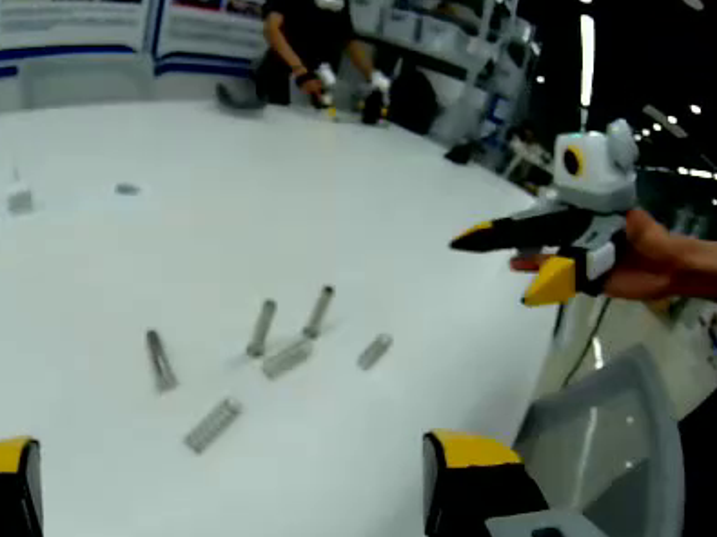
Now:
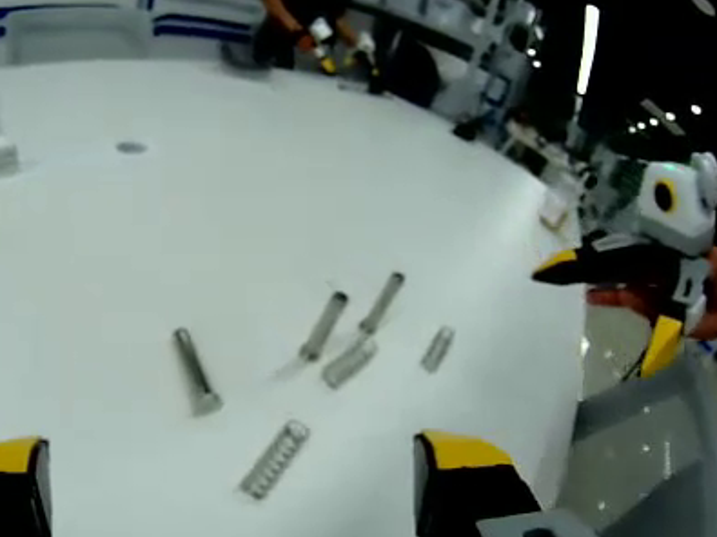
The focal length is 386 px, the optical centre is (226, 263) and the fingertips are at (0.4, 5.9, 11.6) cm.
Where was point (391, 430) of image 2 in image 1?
[320, 413]
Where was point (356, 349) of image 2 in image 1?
[293, 348]
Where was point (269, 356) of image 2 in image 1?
[222, 350]
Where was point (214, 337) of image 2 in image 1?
[179, 335]
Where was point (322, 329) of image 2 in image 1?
[260, 331]
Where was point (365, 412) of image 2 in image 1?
[300, 399]
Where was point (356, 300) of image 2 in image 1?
[284, 307]
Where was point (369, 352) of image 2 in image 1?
[306, 352]
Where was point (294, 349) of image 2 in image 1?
[243, 347]
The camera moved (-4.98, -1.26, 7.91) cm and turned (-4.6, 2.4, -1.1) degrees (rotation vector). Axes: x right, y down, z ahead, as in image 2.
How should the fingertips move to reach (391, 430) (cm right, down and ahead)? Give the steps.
Match in image 1: (320, 413)
Lens distortion: too large to triangulate
Estimated depth ≈ 22.7 cm
Right of the camera ≈ 11.2 cm
Down from the camera ≈ 11.4 cm
From the fingertips = (right, down, depth) - fingertips = (11.2, 11.4, 22.7) - (0.4, 5.9, 11.6) = (10.8, 5.5, 11.1) cm
Between the fingers? no
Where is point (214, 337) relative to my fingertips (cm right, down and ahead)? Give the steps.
Match in image 1: (179, 335)
Lens distortion: small
With the camera's turn undone = (179, 335) rotated by (4.6, -2.4, 1.1) degrees = (162, 303)
Shift in x = 162 - 214 = -52 px
Pixels from centre = 162 - 226 = -64 px
Depth = (focal length · move right - pixels from centre · move ahead) / shift = (386 · (-4.98) - (-64) · 7.91) / (-52) = (-1922.28 - (-506.24)) / (-52) = -1416.04 / (-52) = 27.2 cm
Right of the camera = (x - centre x) · depth / focal length = (214 - 226) · 27.2 / 386 = -0.8 cm
Down from the camera = (y - centre y) · depth / focal length = (337 - 263) · 27.2 / 386 = 5.2 cm
From the fingertips = (right, down, depth) - fingertips = (-0.8, 5.2, 27.2) - (0.4, 5.9, 11.6) = (-1.2, -0.7, 15.6) cm
Between the fingers? no
